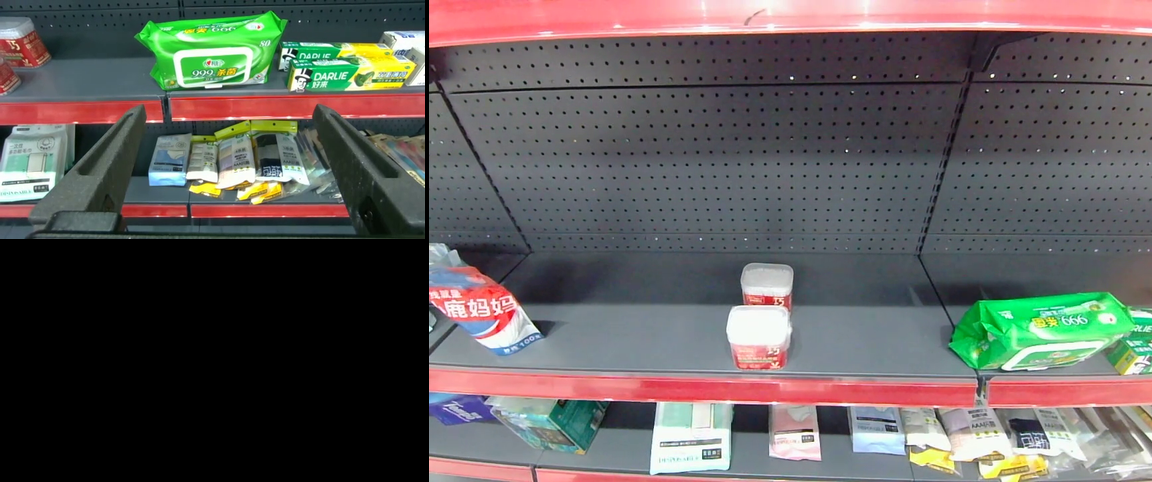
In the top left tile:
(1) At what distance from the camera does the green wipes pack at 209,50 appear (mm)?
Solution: 295 mm
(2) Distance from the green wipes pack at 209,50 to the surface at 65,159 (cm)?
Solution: 67.7 cm
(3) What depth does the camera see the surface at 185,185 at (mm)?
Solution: 701 mm
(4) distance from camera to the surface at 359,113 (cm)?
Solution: 36.6 cm
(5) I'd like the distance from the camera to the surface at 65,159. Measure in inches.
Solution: 28.1 in
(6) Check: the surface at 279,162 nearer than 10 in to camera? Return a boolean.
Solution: False
